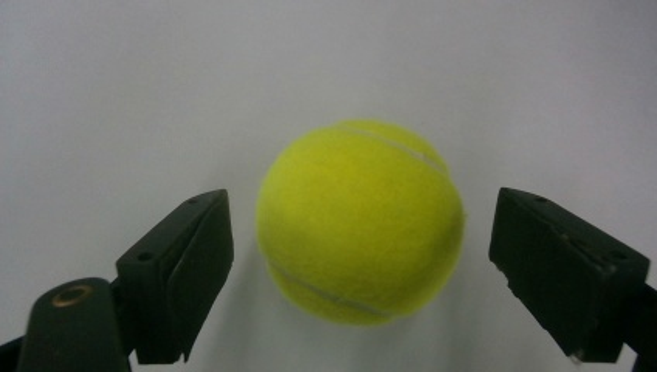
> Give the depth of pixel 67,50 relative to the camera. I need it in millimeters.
Its depth is about 150 mm.
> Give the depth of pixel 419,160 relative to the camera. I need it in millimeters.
Its depth is about 92 mm.
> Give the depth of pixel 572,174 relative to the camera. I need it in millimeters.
Its depth is about 167 mm.
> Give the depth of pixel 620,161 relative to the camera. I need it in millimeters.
Its depth is about 172 mm.
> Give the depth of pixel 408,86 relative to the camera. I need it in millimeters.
Its depth is about 168 mm.
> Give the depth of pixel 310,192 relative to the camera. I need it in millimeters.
Its depth is about 88 mm.
